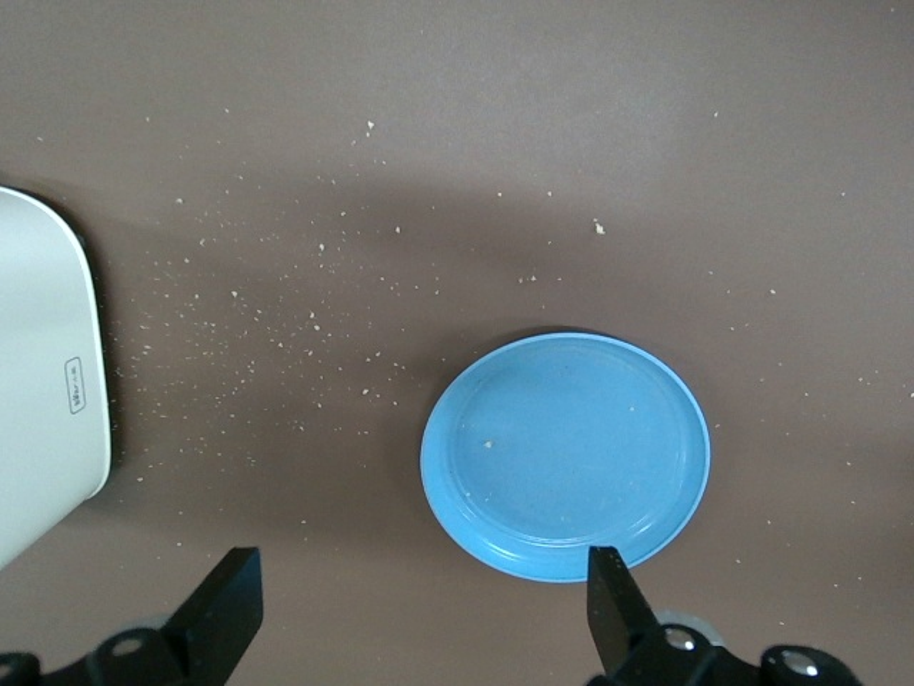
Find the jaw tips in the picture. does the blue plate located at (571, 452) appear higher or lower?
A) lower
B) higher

B

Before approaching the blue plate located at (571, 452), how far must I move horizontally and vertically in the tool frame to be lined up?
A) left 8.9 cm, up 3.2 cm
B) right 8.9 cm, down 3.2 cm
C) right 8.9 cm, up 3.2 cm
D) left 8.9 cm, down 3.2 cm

B

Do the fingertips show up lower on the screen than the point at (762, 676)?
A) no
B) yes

A

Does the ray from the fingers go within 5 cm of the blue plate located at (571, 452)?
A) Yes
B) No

B

